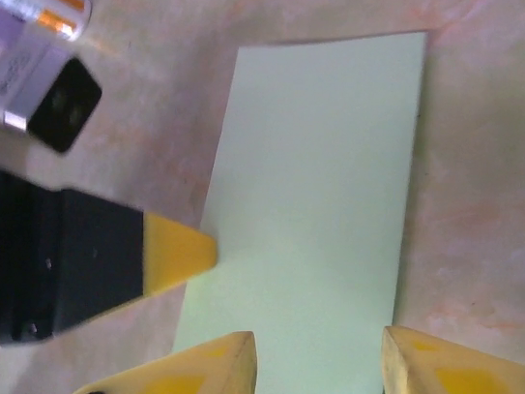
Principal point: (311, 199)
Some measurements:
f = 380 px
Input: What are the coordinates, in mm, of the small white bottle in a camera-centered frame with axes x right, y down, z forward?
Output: [-268, -189, 366]
